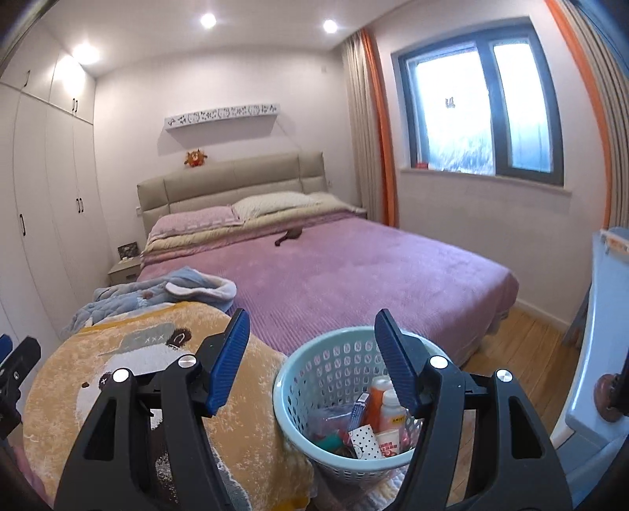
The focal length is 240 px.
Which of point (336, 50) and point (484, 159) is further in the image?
point (336, 50)

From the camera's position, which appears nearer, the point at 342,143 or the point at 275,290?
the point at 275,290

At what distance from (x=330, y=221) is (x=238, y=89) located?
1.702 m

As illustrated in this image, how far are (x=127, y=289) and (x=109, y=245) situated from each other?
5.919 feet

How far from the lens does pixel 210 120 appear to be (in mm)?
1939

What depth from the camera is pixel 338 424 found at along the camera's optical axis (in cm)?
34.9

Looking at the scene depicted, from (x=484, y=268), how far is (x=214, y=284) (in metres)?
1.155

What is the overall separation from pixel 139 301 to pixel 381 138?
93.19 inches

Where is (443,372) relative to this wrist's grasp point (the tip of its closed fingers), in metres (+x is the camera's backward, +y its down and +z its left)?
(0.060, 0.005, -0.044)

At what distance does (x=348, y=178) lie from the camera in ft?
9.010

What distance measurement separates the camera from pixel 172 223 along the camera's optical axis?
1.596m

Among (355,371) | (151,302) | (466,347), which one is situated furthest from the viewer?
(466,347)

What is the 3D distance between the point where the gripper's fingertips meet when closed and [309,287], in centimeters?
81.8

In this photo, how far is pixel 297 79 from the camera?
220.1cm

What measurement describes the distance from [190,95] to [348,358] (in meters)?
2.619

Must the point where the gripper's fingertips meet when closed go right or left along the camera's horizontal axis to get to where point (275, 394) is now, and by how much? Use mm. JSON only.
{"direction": "left", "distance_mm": 54}

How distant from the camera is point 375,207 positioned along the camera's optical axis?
8.079 ft

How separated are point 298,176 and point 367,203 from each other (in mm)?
824

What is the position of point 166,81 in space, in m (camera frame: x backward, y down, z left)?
(-1.639, -1.766, 1.516)

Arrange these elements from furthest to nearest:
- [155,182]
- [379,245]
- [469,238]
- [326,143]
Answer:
1. [326,143]
2. [155,182]
3. [469,238]
4. [379,245]

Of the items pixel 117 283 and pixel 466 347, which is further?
pixel 117 283

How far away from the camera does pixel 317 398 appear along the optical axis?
16.00 inches

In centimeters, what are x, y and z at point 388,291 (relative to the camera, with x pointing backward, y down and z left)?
(-85.1, 13.1, -26.9)

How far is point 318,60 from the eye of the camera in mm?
2218

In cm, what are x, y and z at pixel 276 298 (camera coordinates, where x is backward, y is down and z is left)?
(-88.0, 16.2, 14.2)

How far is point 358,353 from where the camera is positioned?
419 mm

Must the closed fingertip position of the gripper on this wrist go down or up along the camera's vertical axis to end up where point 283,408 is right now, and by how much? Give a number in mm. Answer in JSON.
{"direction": "down", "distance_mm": 161}
